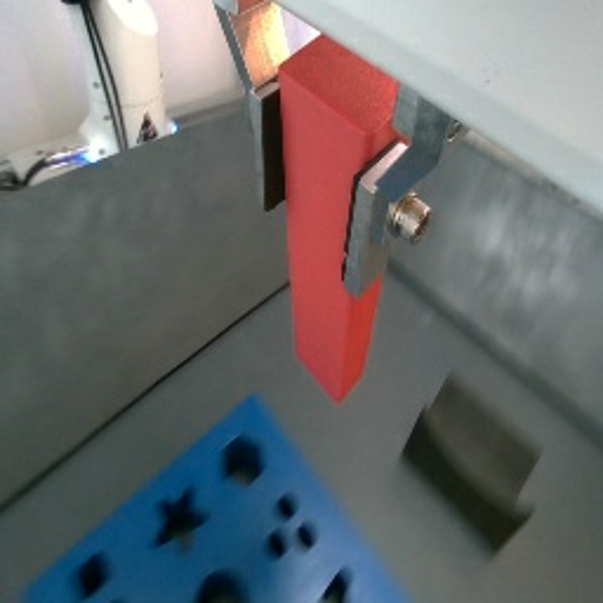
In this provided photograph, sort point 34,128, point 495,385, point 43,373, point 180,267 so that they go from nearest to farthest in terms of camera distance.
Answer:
point 43,373 → point 180,267 → point 495,385 → point 34,128

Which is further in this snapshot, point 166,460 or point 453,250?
point 453,250

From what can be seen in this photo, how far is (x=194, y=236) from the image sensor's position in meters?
0.488

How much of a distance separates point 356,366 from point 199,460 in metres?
0.209

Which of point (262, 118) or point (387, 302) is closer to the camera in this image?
point (262, 118)

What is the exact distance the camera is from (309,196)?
14.7 cm

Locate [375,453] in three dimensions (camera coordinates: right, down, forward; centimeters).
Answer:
(9.7, 13.4, 44.1)

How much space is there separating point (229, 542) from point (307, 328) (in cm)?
19.6

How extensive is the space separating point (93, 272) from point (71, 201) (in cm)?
6.1

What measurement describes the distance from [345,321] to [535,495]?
406mm

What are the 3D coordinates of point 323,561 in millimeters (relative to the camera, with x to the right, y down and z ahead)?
(26, 169, 319)

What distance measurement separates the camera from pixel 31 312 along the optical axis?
375mm

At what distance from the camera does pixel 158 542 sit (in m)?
0.316

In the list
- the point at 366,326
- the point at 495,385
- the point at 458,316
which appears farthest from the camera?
the point at 458,316

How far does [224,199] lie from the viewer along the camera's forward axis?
0.518 m

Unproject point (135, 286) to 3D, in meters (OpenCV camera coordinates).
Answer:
(-0.191, -0.016, 0.441)

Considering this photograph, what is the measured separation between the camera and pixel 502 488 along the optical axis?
16.74 inches

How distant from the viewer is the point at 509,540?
0.400m

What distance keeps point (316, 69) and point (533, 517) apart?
46.6 centimetres

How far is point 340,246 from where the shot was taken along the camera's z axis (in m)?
0.150

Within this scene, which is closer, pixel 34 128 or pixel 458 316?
pixel 458 316

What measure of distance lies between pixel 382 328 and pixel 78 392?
40.5 cm

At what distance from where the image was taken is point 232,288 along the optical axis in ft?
1.708
